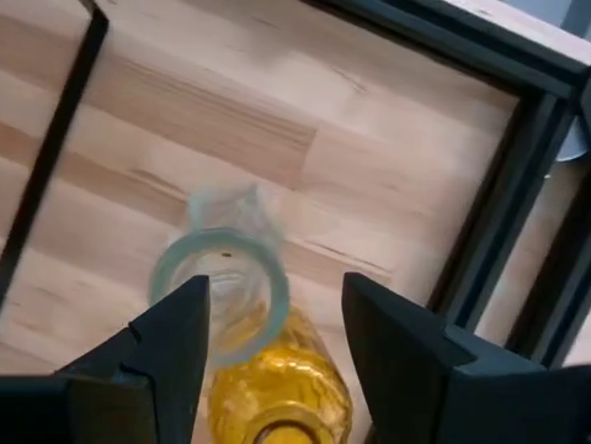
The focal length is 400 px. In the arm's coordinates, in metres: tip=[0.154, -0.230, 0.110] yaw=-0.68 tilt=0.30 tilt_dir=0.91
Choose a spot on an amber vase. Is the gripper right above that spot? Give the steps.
Amber vase: pixel (277, 378)
Where the gripper would land: (259, 240)
Error right in the image ≈ 0.004 m
Error up in the image ≈ -0.047 m
Image right, in the arm's axes = (cos(yaw), sin(yaw)) = (cos(-0.68), sin(-0.68)) = (0.778, -0.629)
Image up, in the arm's axes = (-sin(yaw), cos(yaw)) = (0.629, 0.778)
Move = error right × image right + error up × image up = 0.004 × (0.778, -0.629) + (-0.047) × (0.629, 0.778) = (-0.026, -0.039) m
Goal = tip + move = (0.154, -0.230) + (-0.026, -0.039) = (0.128, -0.269) m
Distance to move = √((-0.026)² + (-0.039)²) = 0.047 m
Lined up (within 0.02 m)? 0.047 ≥ 0.02, so no
